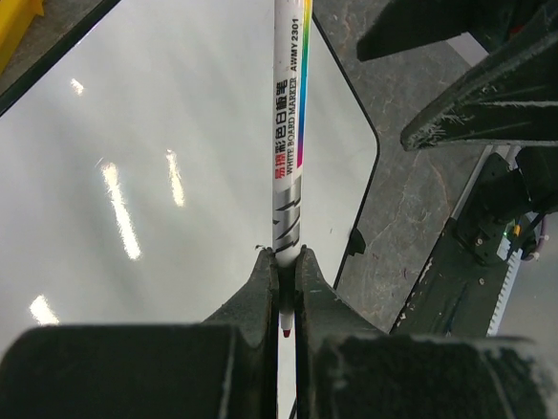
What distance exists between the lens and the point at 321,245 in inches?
14.12

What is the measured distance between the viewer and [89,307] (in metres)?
0.188

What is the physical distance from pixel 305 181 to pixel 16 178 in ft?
0.730

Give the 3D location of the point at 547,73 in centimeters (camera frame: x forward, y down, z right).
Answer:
(15.6, -5.9, 11.6)

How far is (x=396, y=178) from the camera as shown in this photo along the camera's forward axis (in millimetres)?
501

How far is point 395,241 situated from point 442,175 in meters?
0.152

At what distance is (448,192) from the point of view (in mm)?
530

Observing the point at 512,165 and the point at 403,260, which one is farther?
the point at 512,165

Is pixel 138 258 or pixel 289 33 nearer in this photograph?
pixel 289 33

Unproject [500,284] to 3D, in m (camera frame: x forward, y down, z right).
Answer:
(0.498, 0.103, 0.304)

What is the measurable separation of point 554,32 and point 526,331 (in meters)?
0.475

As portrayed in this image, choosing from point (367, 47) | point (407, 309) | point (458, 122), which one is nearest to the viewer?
point (458, 122)

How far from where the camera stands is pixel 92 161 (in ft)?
0.634

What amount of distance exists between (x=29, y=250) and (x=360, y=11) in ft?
1.987

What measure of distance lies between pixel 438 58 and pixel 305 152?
17.59 inches

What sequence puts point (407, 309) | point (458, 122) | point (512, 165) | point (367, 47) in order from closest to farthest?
point (458, 122) → point (367, 47) → point (407, 309) → point (512, 165)

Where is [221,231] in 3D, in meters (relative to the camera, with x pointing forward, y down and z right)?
(0.230, 0.013, -0.035)

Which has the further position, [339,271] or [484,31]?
[339,271]

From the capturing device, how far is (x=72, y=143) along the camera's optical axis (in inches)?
7.43

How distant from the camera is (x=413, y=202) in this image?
0.497 meters

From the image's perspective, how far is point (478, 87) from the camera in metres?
0.163

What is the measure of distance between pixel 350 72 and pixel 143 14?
0.380 meters

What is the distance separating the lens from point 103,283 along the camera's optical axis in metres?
0.191
